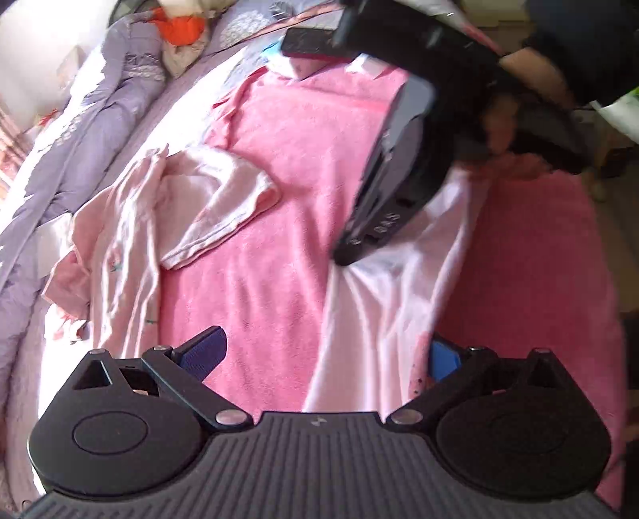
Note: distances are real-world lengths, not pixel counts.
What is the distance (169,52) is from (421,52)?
3.713 feet

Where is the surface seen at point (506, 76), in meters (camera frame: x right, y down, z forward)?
(0.084, -0.084, 0.099)

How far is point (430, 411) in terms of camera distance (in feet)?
0.201

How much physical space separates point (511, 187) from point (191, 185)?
1.189ft

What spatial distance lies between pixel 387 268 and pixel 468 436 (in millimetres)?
147

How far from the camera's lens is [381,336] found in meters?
0.177

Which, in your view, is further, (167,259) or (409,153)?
(167,259)

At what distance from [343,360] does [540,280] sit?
137mm

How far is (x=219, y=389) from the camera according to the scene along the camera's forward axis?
0.207 metres

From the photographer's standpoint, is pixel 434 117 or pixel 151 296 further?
pixel 151 296

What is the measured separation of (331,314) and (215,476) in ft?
0.520

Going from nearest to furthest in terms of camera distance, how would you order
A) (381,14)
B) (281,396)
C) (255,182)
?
(381,14), (281,396), (255,182)

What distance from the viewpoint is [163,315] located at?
27.1 centimetres

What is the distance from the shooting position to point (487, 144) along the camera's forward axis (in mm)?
119

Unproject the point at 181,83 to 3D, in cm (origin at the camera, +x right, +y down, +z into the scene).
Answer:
(-45.6, -57.1, 77.0)

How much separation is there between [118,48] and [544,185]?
47.24 inches

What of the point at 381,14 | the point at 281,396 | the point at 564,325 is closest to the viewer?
the point at 381,14

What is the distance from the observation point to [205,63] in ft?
2.558

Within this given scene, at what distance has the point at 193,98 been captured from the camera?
626 millimetres

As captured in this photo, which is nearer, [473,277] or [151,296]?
[473,277]

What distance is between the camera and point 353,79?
36.5 cm

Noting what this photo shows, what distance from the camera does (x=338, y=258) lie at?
0.211 metres

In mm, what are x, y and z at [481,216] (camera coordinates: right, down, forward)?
(113, -31, 191)
